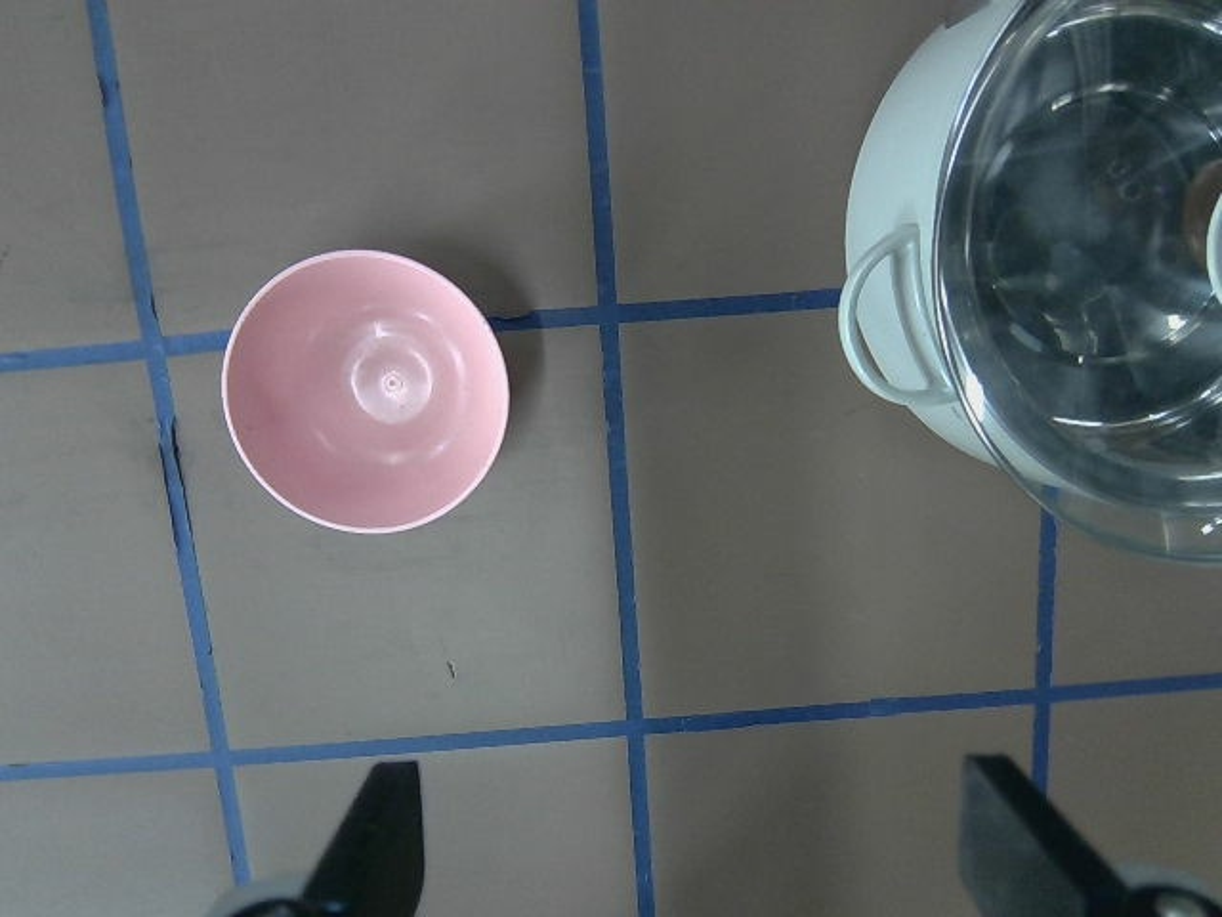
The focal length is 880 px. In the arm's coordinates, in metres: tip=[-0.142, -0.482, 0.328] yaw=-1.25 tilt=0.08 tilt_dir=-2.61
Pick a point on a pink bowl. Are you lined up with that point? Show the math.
Pink bowl: pixel (363, 377)
Going straight down, the gripper lands at: (628, 455)
Offset right in the picture ≈ -0.139 m
Offset up in the picture ≈ 0.045 m
Picture right, in the arm's axes = (cos(yaw), sin(yaw)) = (cos(-1.25), sin(-1.25)) = (0.315, -0.949)
Picture up, in the arm's axes = (-sin(yaw), cos(yaw)) = (0.949, 0.315)
Move = offset right × picture right + offset up × picture up = -0.139 × (0.315, -0.949) + 0.045 × (0.949, 0.315) = (-0.001, 0.146) m
Goal = tip + move = (-0.142, -0.482) + (-0.001, 0.146) = (-0.143, -0.336) m
Distance to move = √((-0.001)² + 0.146²) = 0.146 m
Lined up (within 0.02 m)? 0.146 ≥ 0.02, so no
